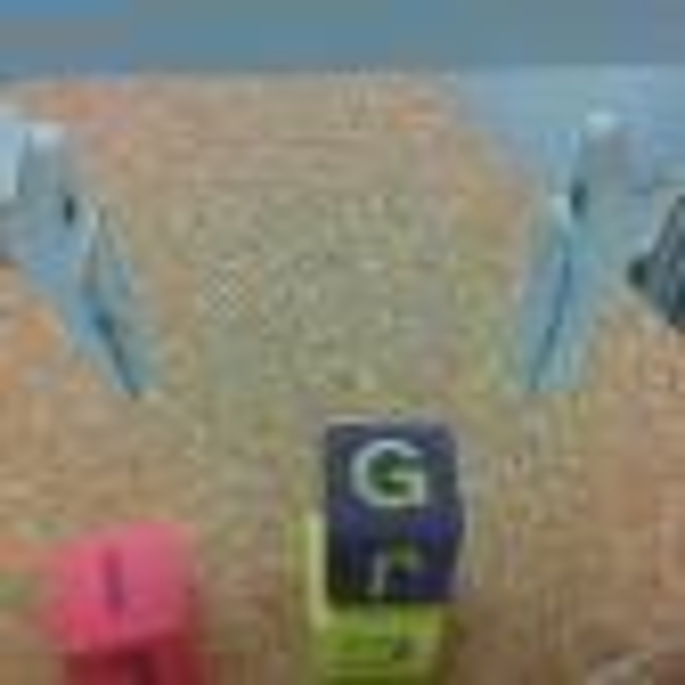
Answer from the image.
Question: Can you estimate how far pixel (199, 599) is from pixel (118, 640), in centimetres? Leave out the unit.
Answer: 4.7

Question: Can you estimate how far pixel (183, 485) is from pixel (640, 468), in centimetres? Leave out the unit.
Answer: 15.9

Question: Can you estimate how far pixel (534, 126) is from pixel (77, 631), in centimetres? Leave out the unit.
Answer: 63.7

Question: What's the camera's distance to pixel (118, 640), in centimetres? Leave out the unit.
Answer: 22.4

Question: Distance of pixel (77, 631) from the lens, in centimetres? Leave out the unit.
Answer: 22.5

